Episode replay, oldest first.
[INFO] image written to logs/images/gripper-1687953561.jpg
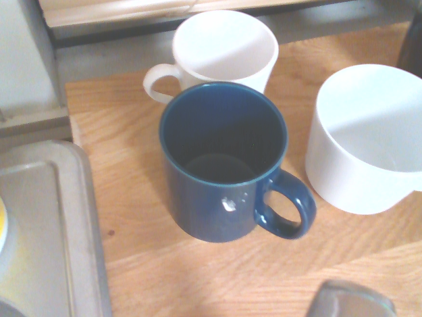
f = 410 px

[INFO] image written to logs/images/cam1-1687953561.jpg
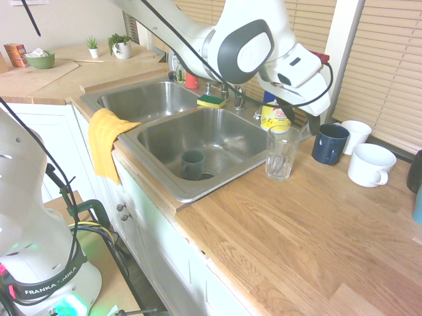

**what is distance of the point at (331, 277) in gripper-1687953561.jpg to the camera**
about 30.4 centimetres

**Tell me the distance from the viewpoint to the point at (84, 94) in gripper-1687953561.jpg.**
about 38.3 centimetres

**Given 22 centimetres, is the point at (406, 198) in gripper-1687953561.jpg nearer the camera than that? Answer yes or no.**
no

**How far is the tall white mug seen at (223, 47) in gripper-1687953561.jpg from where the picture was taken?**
about 34.7 centimetres

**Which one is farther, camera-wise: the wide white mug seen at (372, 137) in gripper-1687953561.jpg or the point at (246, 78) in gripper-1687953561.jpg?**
the wide white mug seen at (372, 137) in gripper-1687953561.jpg

